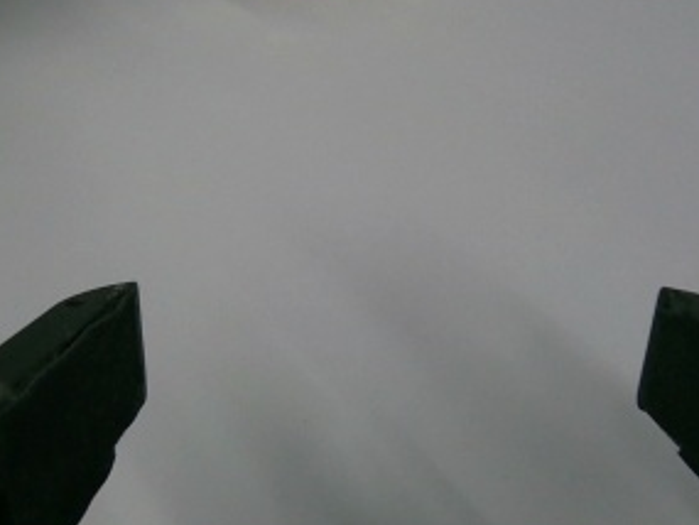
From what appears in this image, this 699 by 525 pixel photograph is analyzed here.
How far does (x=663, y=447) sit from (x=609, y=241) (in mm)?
74

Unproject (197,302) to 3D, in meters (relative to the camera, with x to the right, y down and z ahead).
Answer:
(-0.053, 0.014, 0.185)

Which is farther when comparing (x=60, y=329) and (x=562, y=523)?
(x=562, y=523)

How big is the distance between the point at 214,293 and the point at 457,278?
0.277 ft

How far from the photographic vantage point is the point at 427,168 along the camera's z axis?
0.220 meters

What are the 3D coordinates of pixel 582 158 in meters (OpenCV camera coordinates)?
(0.094, -0.042, 0.217)

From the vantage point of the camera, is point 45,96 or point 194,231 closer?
point 194,231

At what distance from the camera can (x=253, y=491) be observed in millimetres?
143

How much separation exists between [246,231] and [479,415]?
108mm

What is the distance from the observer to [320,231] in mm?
202

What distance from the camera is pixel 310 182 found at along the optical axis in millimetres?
220

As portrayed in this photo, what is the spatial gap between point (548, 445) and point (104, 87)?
27.0cm

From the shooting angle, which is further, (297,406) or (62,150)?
(62,150)

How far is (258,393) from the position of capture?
16.1 centimetres

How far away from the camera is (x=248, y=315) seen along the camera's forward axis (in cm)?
18.0

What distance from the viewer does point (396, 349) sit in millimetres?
168

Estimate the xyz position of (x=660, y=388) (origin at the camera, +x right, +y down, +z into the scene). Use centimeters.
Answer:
(5.1, 2.1, 8.8)

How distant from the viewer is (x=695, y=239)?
0.186 m

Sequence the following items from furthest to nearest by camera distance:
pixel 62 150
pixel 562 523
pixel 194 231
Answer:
pixel 62 150 > pixel 194 231 > pixel 562 523

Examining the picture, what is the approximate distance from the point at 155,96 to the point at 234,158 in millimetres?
71

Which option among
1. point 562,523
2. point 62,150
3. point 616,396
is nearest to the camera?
point 562,523

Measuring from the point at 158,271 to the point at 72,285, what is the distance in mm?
32

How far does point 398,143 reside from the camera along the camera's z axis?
232 mm
